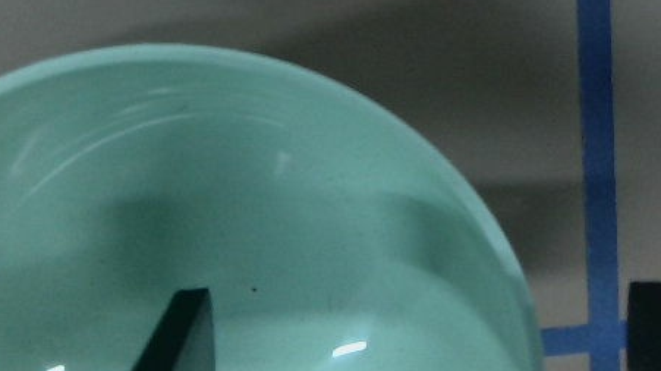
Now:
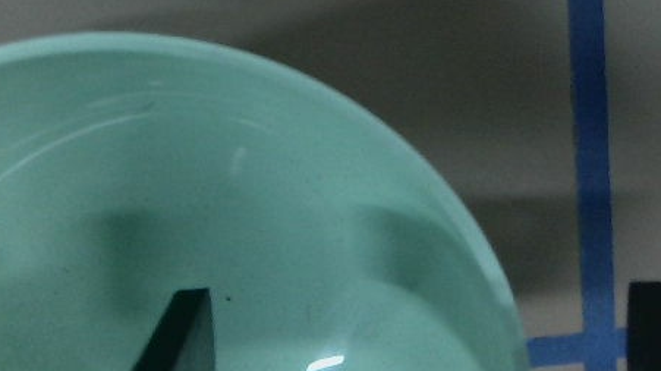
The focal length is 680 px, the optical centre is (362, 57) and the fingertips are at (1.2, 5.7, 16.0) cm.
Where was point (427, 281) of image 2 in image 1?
[447, 269]
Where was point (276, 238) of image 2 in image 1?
[297, 230]
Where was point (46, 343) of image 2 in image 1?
[78, 331]
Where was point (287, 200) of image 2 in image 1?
[308, 194]
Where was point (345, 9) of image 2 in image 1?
[362, 15]
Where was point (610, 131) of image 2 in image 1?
[615, 124]
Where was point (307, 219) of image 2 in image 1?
[326, 212]
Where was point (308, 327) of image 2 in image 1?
[330, 316]
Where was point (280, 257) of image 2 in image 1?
[301, 247]
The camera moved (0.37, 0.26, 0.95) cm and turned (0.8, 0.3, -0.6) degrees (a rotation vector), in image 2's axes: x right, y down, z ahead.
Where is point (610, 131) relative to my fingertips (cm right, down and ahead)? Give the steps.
Same point in image 1: (615, 124)
Lens distortion: small
Without the rotation = (615, 124) rotated by (-0.8, -0.3, 0.6) degrees = (611, 136)
Disparity in y = 136 − 131 = 5 px, too small to triangulate
Depth by eye ≈ 19.2 cm
Right of the camera = (x − centre x) × depth ÷ focal length = (610 − 362) × 19.2 ÷ 680 = 7.0 cm
Down from the camera = (y − centre y) × depth ÷ focal length = (131 − 57) × 19.2 ÷ 680 = 2.1 cm
Offset = (right, down, depth) − fingertips = (7.0, 2.1, 19.2) − (1.2, 5.7, 16.0) = (5.8, -3.6, 3.2) cm
Would the fingertips close on that exact spot? no
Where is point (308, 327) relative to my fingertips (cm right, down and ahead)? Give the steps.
Same point in image 1: (330, 316)
Lens distortion: small
Without the rotation = (330, 316) rotated by (-0.8, -0.3, 0.6) degrees = (323, 327)
Disparity in x = 323 − 308 = 15 px
Pixels from centre = 323 − 362 = -39 px
Depth = (focal length × move right − pixels from centre × move ahead) ÷ disparity = (680 × 0.37 − (-39) × 0.95) ÷ 15 = (251.6 − (-37.05)) ÷ 15 = 288.65 ÷ 15 = 19.2 cm
Right of the camera = (x − centre x) × depth ÷ focal length = (308 − 362) × 19.2 ÷ 680 = -1.5 cm
Down from the camera = (y − centre y) × depth ÷ focal length = (327 − 57) × 19.2 ÷ 680 = 7.6 cm
Offset = (right, down, depth) − fingertips = (-1.5, 7.6, 19.2) − (1.2, 5.7, 16.0) = (-2.7, 1.9, 3.2) cm
Would the fingertips close on that exact spot? no
